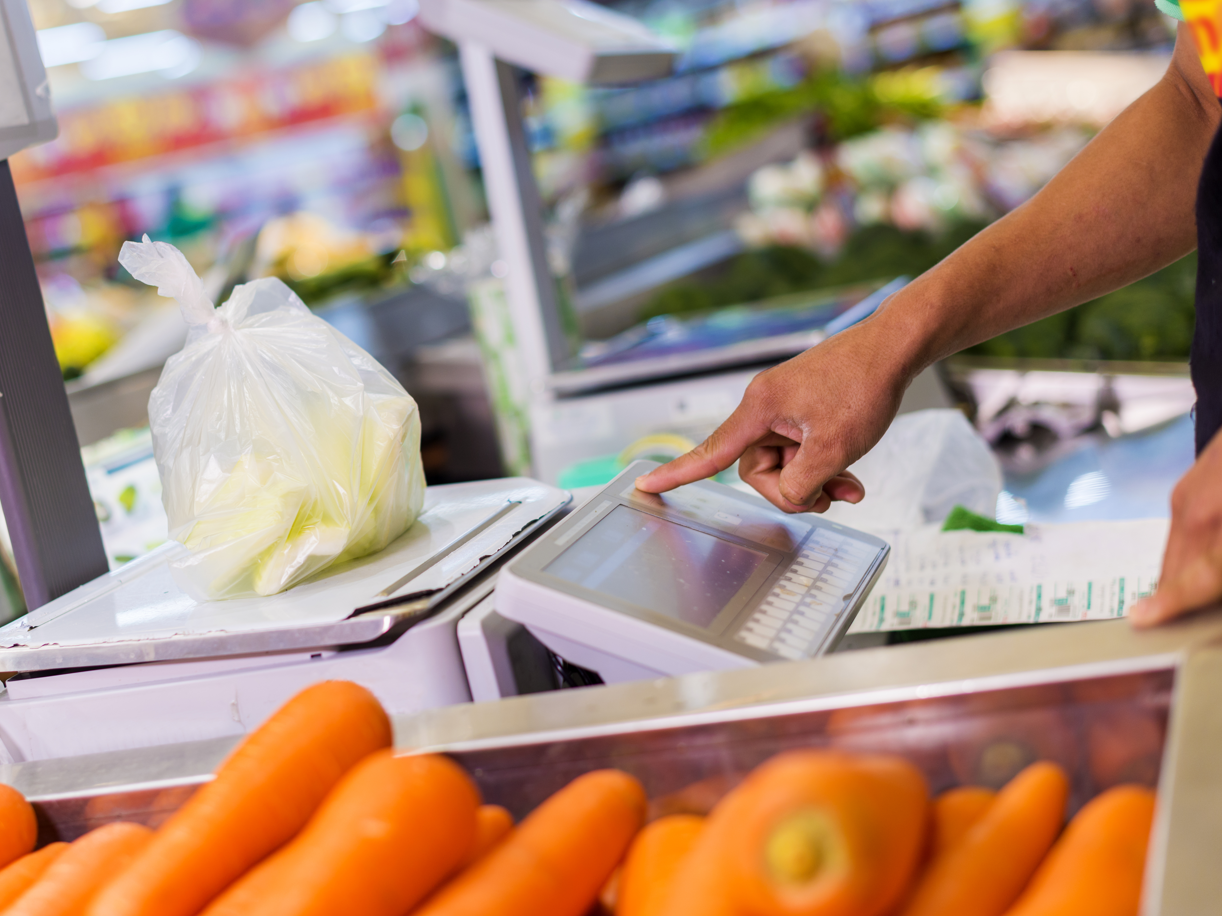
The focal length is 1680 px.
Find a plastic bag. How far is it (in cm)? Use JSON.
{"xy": [273, 436], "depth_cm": 88.3}
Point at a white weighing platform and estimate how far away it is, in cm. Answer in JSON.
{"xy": [253, 645], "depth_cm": 82.1}
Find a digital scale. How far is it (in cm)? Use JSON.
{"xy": [436, 616], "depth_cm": 81.9}
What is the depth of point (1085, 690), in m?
0.654
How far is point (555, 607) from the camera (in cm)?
77.5
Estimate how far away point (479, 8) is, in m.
1.420
